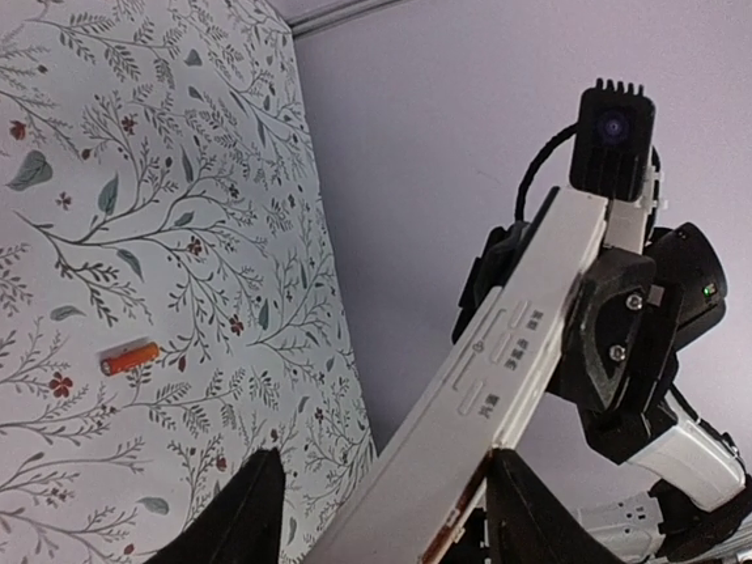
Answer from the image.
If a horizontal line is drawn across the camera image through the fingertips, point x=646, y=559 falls below it.
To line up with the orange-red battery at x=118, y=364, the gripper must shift left.
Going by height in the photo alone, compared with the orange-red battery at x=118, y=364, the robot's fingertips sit lower.
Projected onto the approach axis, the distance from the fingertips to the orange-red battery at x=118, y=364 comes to 4 inches.
